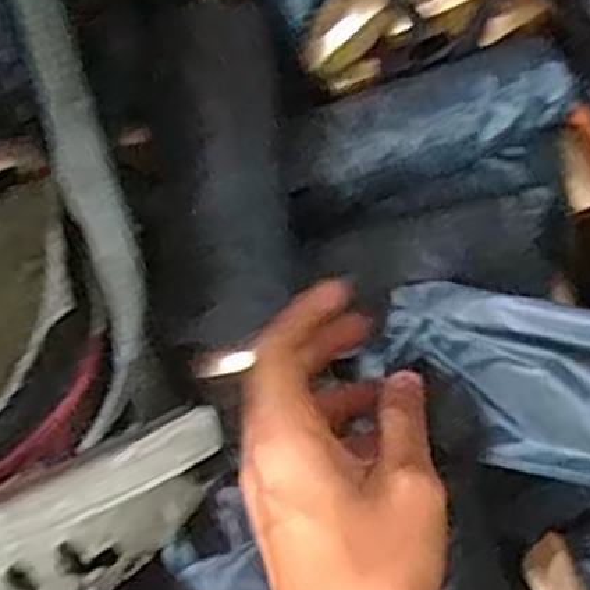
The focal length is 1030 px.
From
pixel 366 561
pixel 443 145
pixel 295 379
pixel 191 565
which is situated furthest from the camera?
pixel 443 145

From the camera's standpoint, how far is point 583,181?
1.570ft

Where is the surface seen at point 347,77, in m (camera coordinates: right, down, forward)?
(0.025, -0.105, 0.495)

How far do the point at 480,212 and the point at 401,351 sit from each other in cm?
9.2

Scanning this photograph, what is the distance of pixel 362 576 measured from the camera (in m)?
0.317

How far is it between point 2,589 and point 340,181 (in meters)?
0.229

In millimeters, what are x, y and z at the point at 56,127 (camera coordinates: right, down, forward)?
(-79, -56, 347)

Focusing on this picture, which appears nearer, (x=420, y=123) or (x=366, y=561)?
(x=366, y=561)

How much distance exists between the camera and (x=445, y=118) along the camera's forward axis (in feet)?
1.523

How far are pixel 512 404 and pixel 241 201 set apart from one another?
5.87 inches

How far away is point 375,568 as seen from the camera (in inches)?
12.52

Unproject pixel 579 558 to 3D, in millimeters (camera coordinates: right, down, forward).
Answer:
(135, 125, 484)

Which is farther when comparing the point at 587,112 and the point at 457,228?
the point at 587,112

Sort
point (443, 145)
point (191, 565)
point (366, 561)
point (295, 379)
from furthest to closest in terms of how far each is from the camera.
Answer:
point (443, 145)
point (191, 565)
point (295, 379)
point (366, 561)

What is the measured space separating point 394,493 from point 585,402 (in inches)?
3.09

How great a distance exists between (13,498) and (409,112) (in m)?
0.259

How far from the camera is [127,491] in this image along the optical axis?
309 millimetres

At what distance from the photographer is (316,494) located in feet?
1.088

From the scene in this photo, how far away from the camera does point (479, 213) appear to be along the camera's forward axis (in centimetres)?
45.0

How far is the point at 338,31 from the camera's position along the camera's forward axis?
1.530ft

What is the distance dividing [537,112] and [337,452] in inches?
8.17

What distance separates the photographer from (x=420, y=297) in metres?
0.378

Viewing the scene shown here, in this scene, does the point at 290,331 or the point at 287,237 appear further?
the point at 287,237
